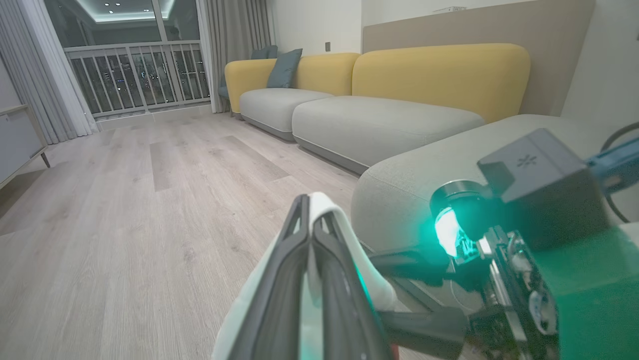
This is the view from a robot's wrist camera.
Find the depth of pixel 297,55. Tell me briefly.
Estimated at 9.2 feet.
Find the depth of pixel 261,143. Tell me briefly.
Estimated at 7.3 feet.
Find the depth of pixel 322,183. Tell me briefly.
Estimated at 4.6 feet.
